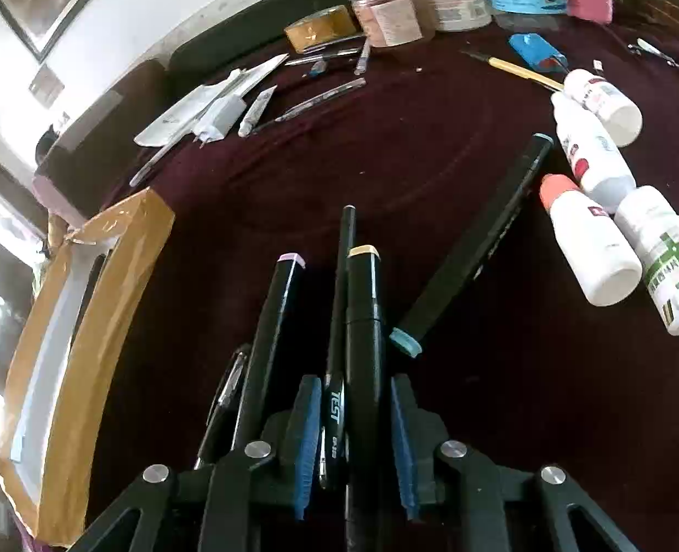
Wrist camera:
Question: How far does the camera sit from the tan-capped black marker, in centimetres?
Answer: 11.6

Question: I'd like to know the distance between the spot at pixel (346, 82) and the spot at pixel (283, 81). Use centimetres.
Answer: 13.4

